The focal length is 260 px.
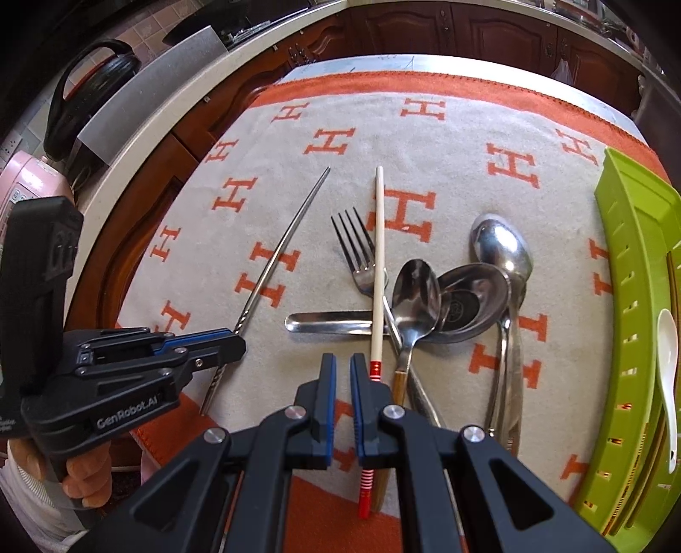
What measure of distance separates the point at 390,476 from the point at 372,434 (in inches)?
3.00

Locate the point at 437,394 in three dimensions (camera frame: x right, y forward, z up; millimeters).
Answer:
(53, 126, -64)

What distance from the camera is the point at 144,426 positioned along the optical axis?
0.554 ft

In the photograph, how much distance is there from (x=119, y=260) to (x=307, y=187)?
344mm

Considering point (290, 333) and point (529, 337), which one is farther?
point (290, 333)

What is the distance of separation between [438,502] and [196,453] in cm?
6.6

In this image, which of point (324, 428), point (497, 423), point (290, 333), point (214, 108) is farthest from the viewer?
point (214, 108)

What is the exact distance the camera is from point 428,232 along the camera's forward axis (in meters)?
0.168

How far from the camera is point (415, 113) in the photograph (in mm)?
228

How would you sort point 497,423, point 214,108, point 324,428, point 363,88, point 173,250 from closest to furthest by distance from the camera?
1. point 324,428
2. point 497,423
3. point 173,250
4. point 363,88
5. point 214,108

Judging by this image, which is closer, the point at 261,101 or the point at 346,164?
the point at 346,164

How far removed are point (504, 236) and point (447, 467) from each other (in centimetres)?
14.3

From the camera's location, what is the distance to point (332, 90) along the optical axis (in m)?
0.297

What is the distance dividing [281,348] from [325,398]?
0.085m

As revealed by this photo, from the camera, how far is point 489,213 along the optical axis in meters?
0.160

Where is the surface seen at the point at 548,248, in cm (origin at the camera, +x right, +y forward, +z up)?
(14.3, 13.7, 2.2)

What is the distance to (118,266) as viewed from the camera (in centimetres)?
31.0

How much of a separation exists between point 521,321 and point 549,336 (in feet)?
0.071

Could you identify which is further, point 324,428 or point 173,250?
point 173,250

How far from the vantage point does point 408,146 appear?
207mm

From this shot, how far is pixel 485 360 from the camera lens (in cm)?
12.5

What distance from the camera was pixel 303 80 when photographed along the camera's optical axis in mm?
340

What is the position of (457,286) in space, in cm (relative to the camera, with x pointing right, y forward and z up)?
(6.1, 12.6, -0.4)
